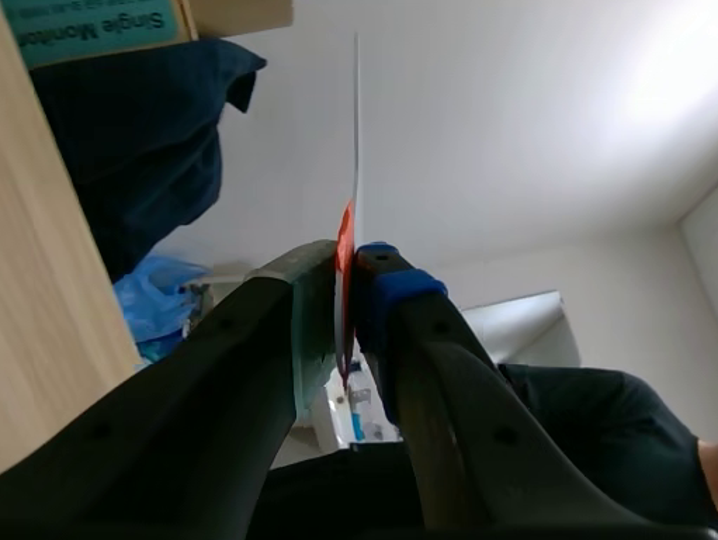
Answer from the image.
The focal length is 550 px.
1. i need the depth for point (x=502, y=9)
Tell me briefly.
Approximately 3.6 ft.
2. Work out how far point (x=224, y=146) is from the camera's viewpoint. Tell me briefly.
4.6 ft, roughly.
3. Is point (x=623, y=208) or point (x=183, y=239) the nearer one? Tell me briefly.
Point (x=183, y=239).
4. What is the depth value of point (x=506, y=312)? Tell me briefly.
Depth: 8.0 ft.
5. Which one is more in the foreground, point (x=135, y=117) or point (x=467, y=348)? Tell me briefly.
point (x=467, y=348)
